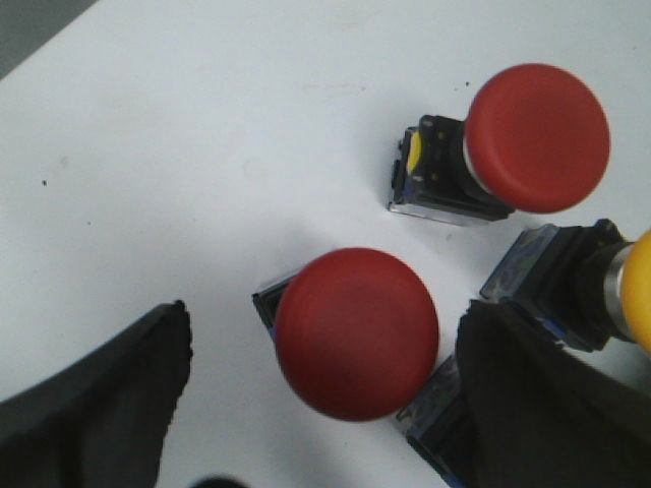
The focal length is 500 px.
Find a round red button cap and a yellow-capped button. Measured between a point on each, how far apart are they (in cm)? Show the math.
Round red button cap: pixel (358, 322), depth ~ 11.2 cm
Yellow-capped button: pixel (636, 277), depth ~ 12.6 cm
Difference across the image ~ 7.1 cm
Depth difference = 12.6 - 11.2 = 1.4 cm
Straight-line distance = sqrt(difference across the image**2 + depth difference**2) = sqrt(7.1**2 + 1.4**2) = 7.2 cm
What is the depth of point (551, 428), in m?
0.08
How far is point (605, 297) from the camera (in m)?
0.14
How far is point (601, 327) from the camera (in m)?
0.15
